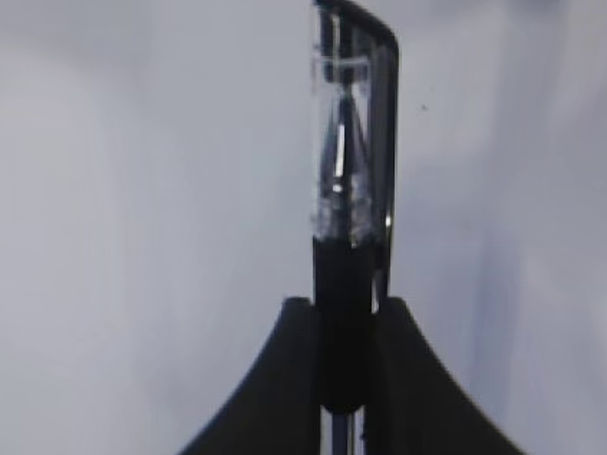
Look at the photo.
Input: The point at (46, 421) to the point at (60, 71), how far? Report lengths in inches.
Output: About 3.9 inches, straight-line.
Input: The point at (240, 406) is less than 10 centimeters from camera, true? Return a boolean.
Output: true
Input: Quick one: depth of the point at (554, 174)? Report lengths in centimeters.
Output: Close to 18.3 centimeters.
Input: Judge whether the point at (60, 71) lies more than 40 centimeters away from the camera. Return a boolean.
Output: false
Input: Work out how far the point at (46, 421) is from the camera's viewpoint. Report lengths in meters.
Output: It's roughly 0.207 meters from the lens.
